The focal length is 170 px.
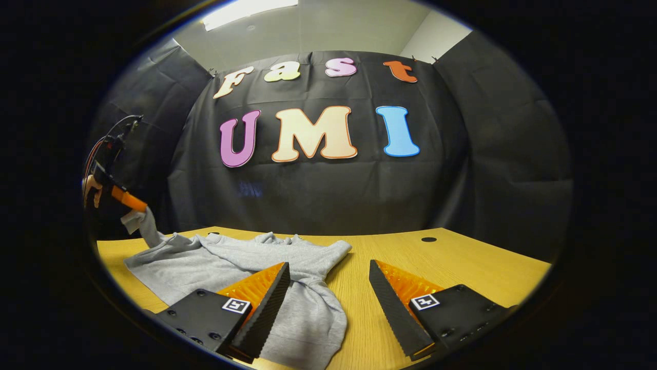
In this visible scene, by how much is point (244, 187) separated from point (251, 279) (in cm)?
71.9

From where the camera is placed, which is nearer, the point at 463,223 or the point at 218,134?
the point at 463,223

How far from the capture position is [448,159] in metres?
0.612

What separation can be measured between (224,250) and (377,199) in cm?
58.7

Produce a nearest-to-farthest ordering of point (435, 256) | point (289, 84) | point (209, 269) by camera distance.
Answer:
point (209, 269)
point (435, 256)
point (289, 84)

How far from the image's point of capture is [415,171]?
2.069 ft

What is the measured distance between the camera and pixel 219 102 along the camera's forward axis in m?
0.753

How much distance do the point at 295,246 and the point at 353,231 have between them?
0.289m

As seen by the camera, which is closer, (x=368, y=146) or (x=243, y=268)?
(x=243, y=268)

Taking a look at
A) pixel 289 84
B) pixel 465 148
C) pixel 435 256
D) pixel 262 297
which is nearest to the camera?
pixel 262 297

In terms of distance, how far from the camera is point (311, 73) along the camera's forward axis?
0.708 meters

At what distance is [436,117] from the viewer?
62.0cm

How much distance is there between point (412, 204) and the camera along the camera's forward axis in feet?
2.068

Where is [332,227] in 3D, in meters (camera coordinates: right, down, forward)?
(0.017, 0.183, 0.674)

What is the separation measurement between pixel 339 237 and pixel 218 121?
988mm

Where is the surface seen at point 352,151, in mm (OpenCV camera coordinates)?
(100, -179, 662)

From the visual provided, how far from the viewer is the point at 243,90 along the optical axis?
0.735m

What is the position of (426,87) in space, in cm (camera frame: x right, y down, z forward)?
(54.9, -65.0, 62.7)

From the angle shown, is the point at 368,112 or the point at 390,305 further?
the point at 368,112

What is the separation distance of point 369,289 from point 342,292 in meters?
0.051

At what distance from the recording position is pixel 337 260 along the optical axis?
0.363m

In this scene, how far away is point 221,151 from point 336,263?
82.9 cm

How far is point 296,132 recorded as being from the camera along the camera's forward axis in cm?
69.2
